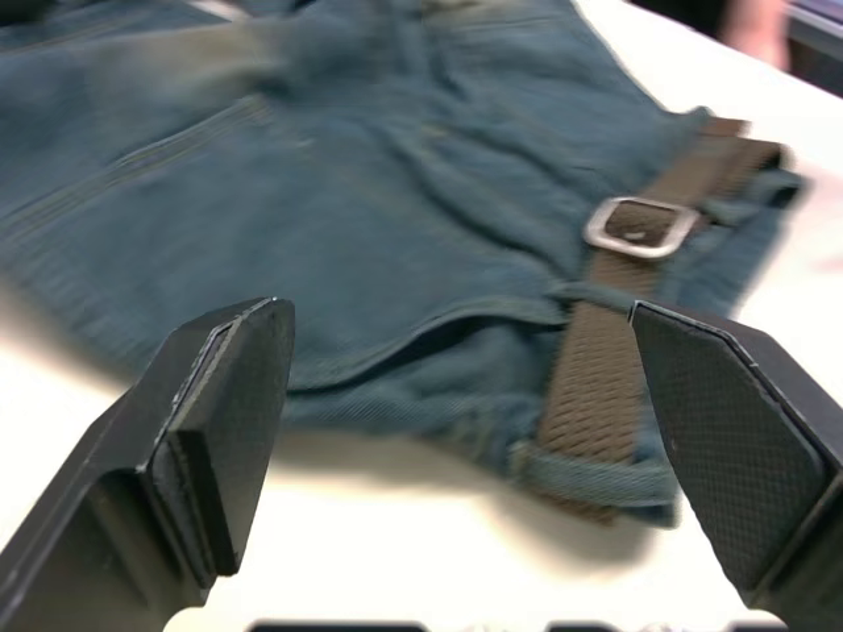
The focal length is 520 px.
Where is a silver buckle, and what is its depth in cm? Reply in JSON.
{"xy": [686, 217], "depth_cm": 21.8}
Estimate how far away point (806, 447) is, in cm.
5.8
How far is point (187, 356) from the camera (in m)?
0.068
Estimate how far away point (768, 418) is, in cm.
6.2
